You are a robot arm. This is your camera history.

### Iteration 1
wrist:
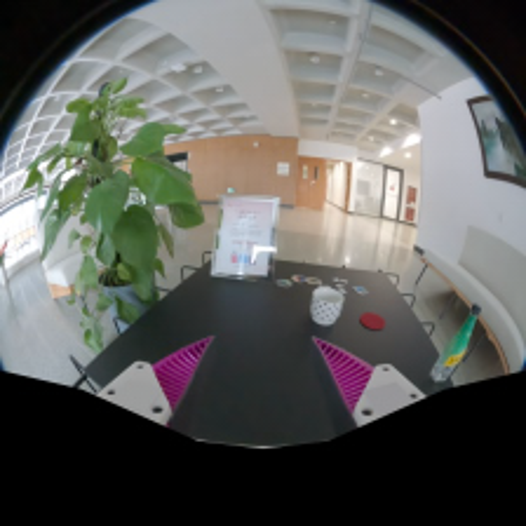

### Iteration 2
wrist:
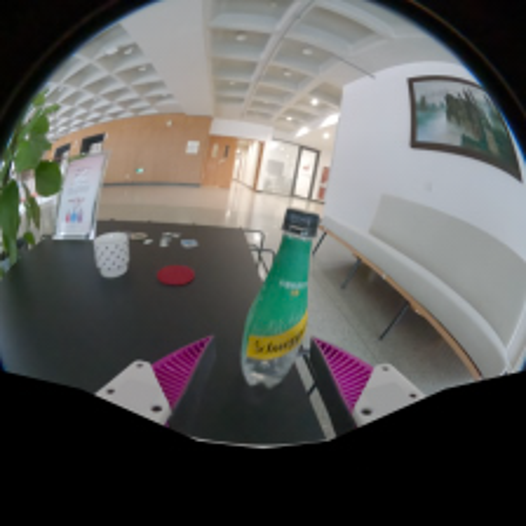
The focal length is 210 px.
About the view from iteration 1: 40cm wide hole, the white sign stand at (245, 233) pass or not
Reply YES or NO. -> YES
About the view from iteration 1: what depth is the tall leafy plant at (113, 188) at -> 42.2cm from the camera.
